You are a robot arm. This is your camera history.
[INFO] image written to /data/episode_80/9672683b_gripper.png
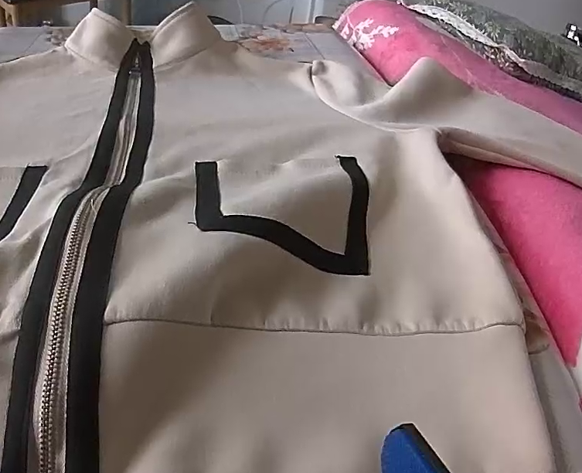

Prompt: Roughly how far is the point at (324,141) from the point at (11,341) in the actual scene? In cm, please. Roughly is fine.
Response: 29 cm.

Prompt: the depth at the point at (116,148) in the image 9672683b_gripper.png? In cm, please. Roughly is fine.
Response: 36 cm.

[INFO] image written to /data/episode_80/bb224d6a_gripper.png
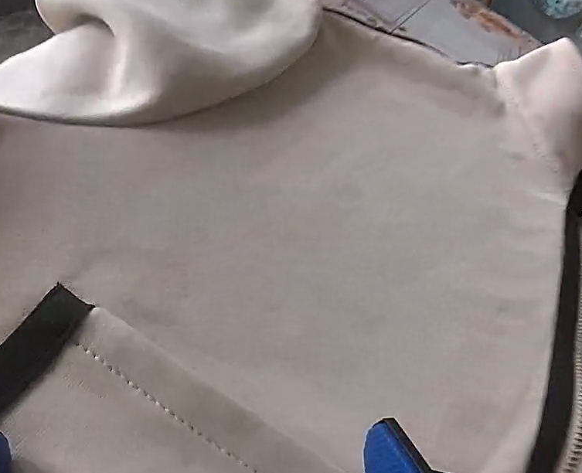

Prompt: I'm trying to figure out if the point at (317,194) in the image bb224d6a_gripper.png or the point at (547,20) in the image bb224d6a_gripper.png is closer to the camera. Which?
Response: The point at (317,194) in the image bb224d6a_gripper.png.

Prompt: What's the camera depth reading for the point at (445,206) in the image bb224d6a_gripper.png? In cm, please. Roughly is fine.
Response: 20 cm.

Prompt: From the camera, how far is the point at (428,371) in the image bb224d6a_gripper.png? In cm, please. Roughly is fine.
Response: 15 cm.

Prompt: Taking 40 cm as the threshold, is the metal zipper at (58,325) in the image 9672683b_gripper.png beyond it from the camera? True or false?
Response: False.

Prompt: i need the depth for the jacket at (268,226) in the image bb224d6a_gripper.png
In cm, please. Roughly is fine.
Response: 16 cm.

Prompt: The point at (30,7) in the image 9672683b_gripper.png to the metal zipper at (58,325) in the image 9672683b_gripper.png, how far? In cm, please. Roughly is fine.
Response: 139 cm.

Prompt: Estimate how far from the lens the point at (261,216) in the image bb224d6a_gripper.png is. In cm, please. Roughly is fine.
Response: 17 cm.

